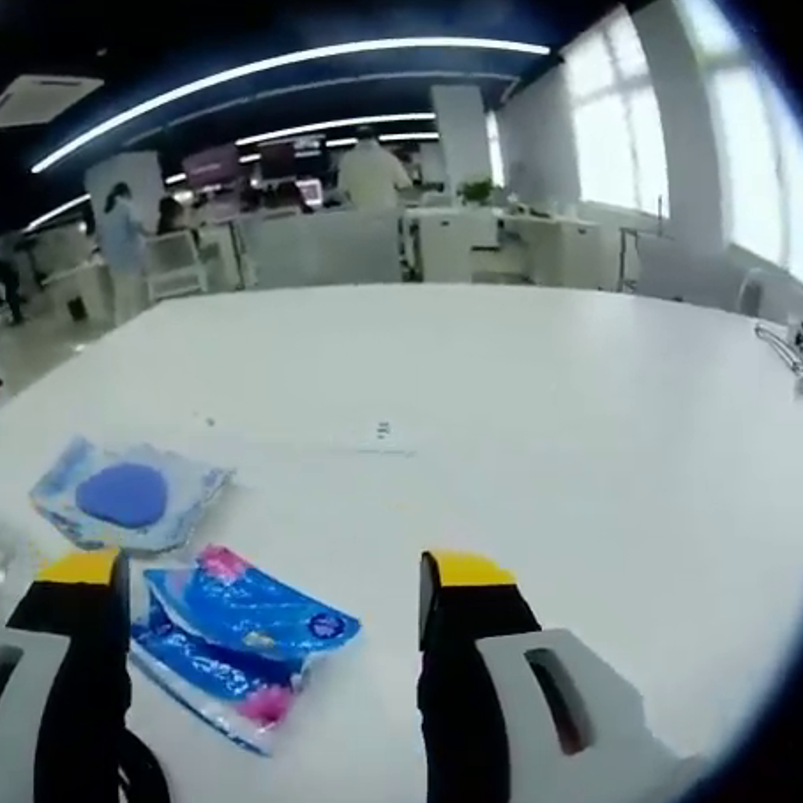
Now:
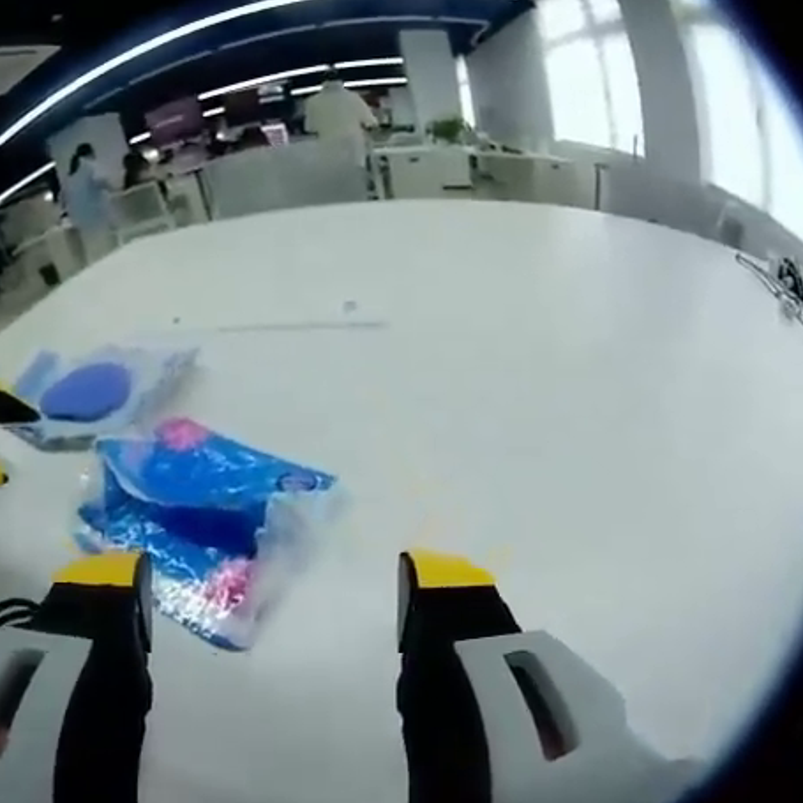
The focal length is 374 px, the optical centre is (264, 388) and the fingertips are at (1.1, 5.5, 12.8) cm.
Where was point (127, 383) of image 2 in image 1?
[165, 494]
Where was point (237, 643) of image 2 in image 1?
[267, 750]
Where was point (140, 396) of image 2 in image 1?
[179, 514]
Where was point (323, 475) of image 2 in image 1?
[350, 619]
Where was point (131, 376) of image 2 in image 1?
[169, 488]
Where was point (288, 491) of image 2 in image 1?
[320, 640]
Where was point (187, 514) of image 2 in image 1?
[230, 652]
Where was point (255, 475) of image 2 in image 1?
[289, 615]
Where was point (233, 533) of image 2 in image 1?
[270, 670]
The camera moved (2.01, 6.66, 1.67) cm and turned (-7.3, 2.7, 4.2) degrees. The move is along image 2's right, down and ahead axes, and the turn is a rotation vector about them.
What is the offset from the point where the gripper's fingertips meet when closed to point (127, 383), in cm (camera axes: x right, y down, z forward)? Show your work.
Match in image 1: (165, 494)
Lens distortion: too large to triangulate
Estimated depth ≈ 31.2 cm
Right of the camera ≈ -11.9 cm
Down from the camera ≈ -0.4 cm
From the fingertips = (right, down, depth) - fingertips = (-11.9, -0.4, 31.2) - (1.1, 5.5, 12.8) = (-13.0, -5.9, 18.4) cm
Between the fingers? no
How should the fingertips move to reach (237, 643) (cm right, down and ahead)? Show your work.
Match in image 1: (267, 750)
Lens distortion: too large to triangulate
Estimated depth ≈ 13.6 cm
Right of the camera ≈ -1.2 cm
Down from the camera ≈ 11.2 cm
From the fingertips = (right, down, depth) - fingertips = (-1.2, 11.2, 13.6) - (1.1, 5.5, 12.8) = (-2.3, 5.7, 0.8) cm
Between the fingers? no
